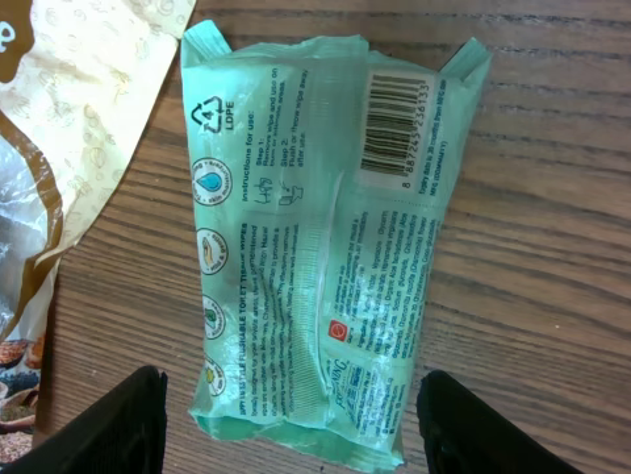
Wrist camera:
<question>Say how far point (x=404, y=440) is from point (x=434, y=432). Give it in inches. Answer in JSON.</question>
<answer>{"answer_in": 3.2}</answer>
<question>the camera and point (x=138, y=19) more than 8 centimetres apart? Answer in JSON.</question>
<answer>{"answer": true}</answer>
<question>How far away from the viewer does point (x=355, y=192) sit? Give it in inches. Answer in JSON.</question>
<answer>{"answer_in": 4.3}</answer>
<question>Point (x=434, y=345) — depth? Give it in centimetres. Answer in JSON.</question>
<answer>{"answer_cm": 14.5}</answer>
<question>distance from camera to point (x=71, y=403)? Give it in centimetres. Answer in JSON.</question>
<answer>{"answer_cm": 18.8}</answer>
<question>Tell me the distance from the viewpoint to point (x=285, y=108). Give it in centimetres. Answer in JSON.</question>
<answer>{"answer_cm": 10.3}</answer>
